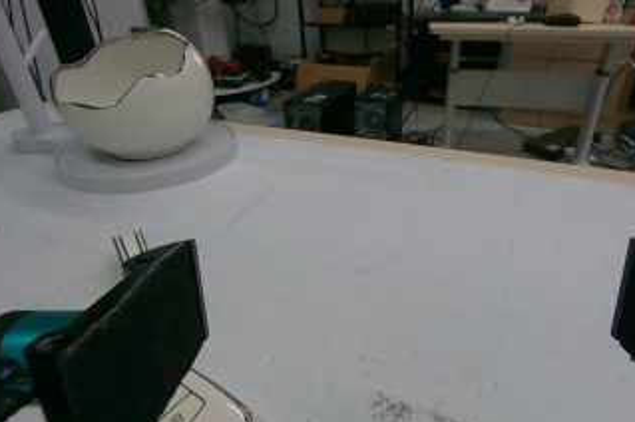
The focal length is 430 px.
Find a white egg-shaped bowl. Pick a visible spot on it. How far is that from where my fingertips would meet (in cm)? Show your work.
Where the fingertips would meet: at (396, 263), depth: about 11.2 cm
White egg-shaped bowl: at (132, 94), depth: about 34.4 cm
Ahead = object depth - fingertip depth = 34.4 - 11.2 = 23.2 cm
Right of the fingertips: about -19.3 cm
Down from the fingertips: about -12.1 cm
Total distance = sqrt(ahead^2 + right^2 + down^2) = sqrt(23.2^2 + (-19.3)^2 + (-12.1)^2) = 32.5 cm
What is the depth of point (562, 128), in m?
2.195
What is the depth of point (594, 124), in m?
1.673
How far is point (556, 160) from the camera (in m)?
1.973
